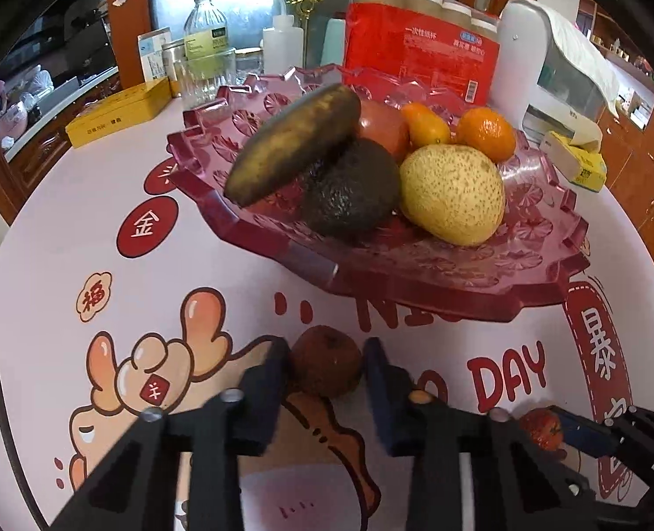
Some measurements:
The actual distance between the spot at (420, 327) and the spot at (463, 67) is close to 41.2cm.
Seen from the camera, the spot at (542, 206) lies at a depth of 14.4cm.
The distance between the lens and the spot at (408, 414) is 7.1cm.
From the viewpoint of this photo, the spot at (140, 171) is 21.5cm away.
The vector from the spot at (408, 414) to the spot at (173, 423) has a length of 7.3cm.
In the real scene, the spot at (140, 171) and the spot at (492, 227) are separated by 30.5cm, point to point.
Along the optical axis, the spot at (420, 327) is offset behind the spot at (173, 423) by 7.9cm.
The z-distance from the camera to the spot at (463, 67) is 29.6cm.
